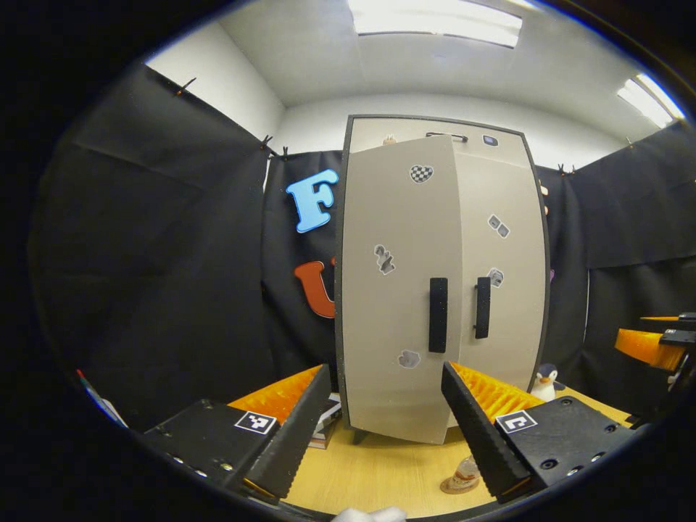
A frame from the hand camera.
Question: Depth of point (221, 275) minus depth of point (379, 413), in m?
Answer: 0.395 m.

Question: Depth of point (520, 116) minus depth of point (391, 139), in m?
Answer: 0.619 m.

Question: Depth of point (473, 146) minus depth of the cabinet at (442, 290), in m?
Answer: 0.112 m.

